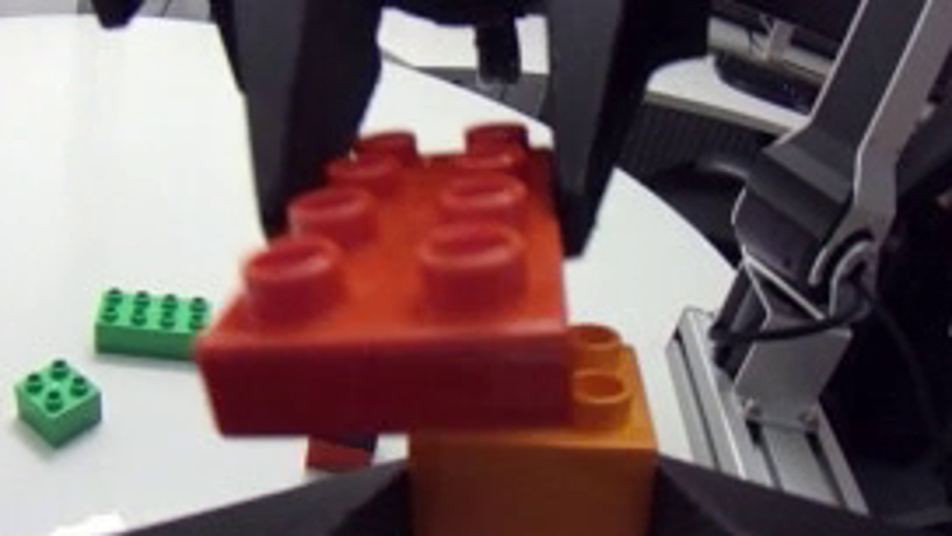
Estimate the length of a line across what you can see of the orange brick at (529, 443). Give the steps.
Physical size ≈ 3.1 cm
Edge pixels: (411, 443), (656, 443)
Size in the image = 656 − 411 = 245 px
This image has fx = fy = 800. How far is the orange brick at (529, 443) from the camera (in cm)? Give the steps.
Depth = focal length × physical size ÷ size in the image = 800 × 3.1 ÷ 245 = 10.1 cm
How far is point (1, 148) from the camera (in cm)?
51.9
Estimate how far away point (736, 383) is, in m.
0.444
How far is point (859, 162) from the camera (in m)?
0.398
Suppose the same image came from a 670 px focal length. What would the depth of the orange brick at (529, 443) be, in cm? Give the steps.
Depth = focal length × physical size ÷ size in the image = 670 × 3.1 ÷ 245 = 8.5 cm
